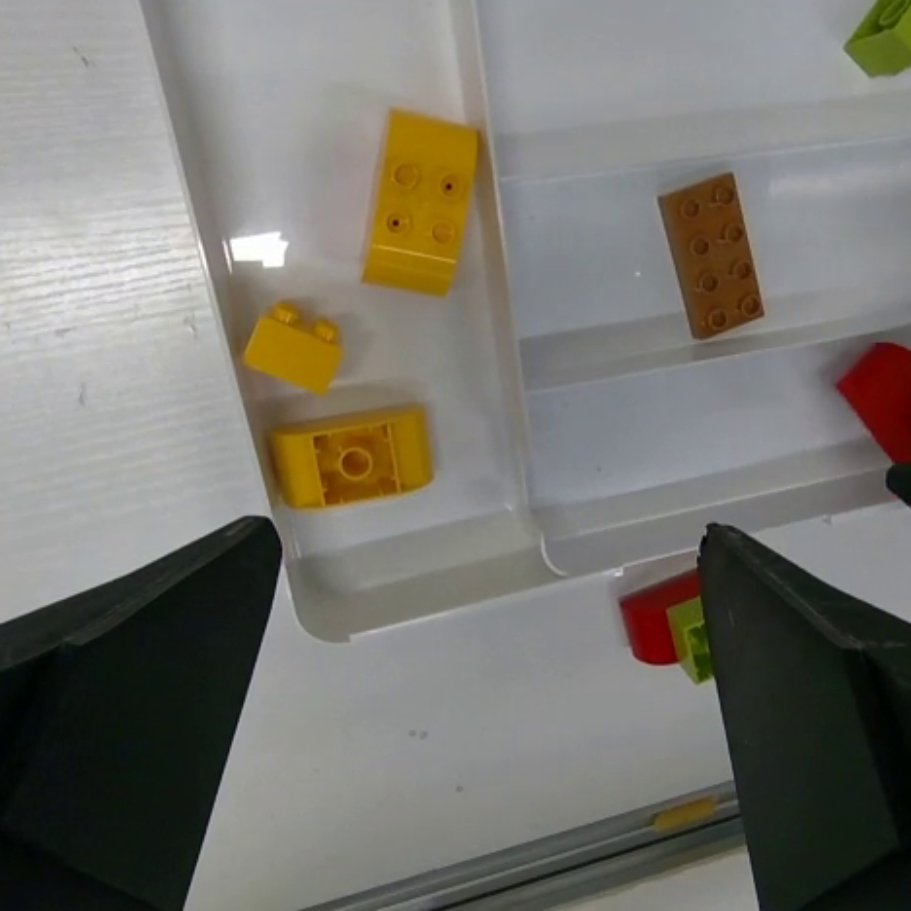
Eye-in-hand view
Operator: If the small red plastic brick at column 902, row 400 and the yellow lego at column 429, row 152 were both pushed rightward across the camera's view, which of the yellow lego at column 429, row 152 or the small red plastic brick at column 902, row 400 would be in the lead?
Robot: The small red plastic brick.
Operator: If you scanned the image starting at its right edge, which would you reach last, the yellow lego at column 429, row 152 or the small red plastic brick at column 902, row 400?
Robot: The yellow lego.
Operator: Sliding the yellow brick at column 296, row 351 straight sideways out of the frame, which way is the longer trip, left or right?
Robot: Right.
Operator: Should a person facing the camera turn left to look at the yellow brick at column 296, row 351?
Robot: No.
